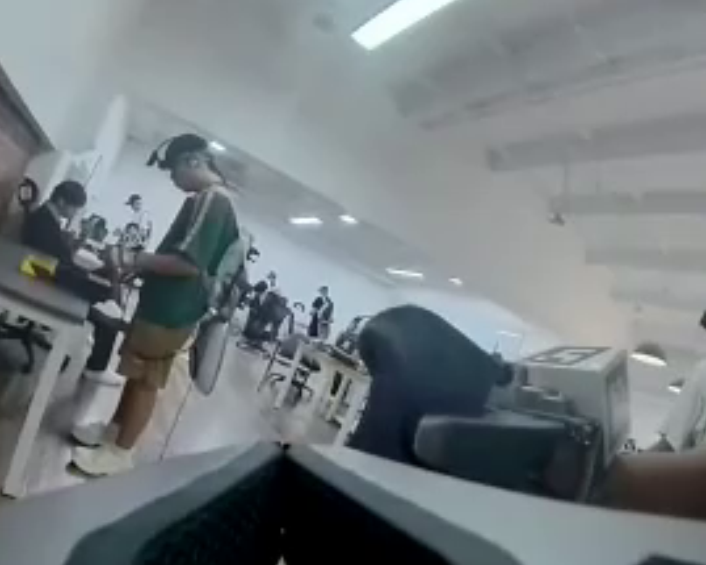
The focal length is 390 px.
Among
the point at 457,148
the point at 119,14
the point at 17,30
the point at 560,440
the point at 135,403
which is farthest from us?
the point at 457,148

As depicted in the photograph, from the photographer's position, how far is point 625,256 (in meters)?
4.61

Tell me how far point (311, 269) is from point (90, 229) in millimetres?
2403

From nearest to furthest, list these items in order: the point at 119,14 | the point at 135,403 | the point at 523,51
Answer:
1. the point at 135,403
2. the point at 119,14
3. the point at 523,51

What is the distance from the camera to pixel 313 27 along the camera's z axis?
275.6 cm

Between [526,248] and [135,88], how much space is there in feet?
14.63

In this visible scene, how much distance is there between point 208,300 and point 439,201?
3.08 metres

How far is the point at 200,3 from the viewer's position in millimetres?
2631

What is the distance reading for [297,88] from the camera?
319.9 centimetres

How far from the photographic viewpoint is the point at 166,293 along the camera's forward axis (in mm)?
1462

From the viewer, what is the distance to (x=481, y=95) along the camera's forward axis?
10.375ft

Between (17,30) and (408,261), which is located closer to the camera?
(17,30)

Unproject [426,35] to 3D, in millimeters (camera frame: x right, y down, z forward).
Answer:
(598, -1804, 2640)

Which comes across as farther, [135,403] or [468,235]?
[468,235]

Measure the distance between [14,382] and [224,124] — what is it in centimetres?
247.5

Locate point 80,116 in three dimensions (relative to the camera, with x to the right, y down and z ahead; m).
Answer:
(-2.051, -1.274, 2.403)

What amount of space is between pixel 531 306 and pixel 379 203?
8.155ft

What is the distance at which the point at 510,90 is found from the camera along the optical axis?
2.93 m

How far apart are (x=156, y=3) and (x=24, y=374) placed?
296.3 cm

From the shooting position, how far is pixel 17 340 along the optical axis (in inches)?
86.87

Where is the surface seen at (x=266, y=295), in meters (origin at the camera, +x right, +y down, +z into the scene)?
(-0.970, 0.154, 4.364)

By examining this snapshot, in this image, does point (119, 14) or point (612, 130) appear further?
point (612, 130)

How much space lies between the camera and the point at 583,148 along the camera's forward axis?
3283mm
